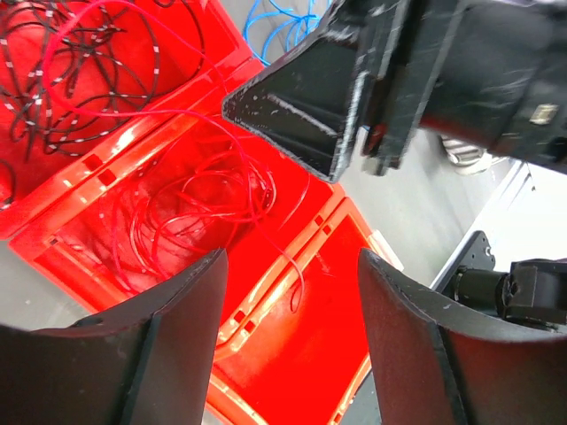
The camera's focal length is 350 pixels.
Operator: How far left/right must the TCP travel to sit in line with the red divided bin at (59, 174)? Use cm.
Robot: 11.2 centimeters to the left.
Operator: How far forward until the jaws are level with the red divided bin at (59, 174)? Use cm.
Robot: Roughly 3.8 centimeters.
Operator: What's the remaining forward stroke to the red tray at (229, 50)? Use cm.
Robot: Roughly 14.4 centimeters.
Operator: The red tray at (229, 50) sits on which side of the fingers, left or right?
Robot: Left.
